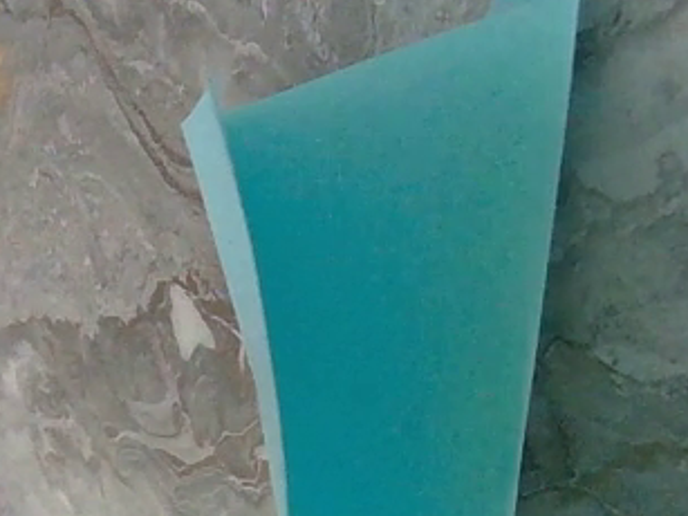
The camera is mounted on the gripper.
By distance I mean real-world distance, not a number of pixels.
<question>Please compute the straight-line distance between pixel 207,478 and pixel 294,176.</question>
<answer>Best guess: 0.130 meters.</answer>
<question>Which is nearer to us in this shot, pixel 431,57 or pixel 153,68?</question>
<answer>I'd say pixel 431,57.</answer>
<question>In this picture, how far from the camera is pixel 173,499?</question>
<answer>Approximately 0.244 meters.</answer>
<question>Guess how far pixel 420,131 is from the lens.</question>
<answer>Estimated at 0.104 meters.</answer>
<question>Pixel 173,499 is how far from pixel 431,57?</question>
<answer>Somewhere around 0.179 meters.</answer>
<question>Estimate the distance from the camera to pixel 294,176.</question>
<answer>Somewhere near 0.110 meters.</answer>
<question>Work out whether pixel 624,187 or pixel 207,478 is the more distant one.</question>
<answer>Pixel 207,478 is the farther one.</answer>
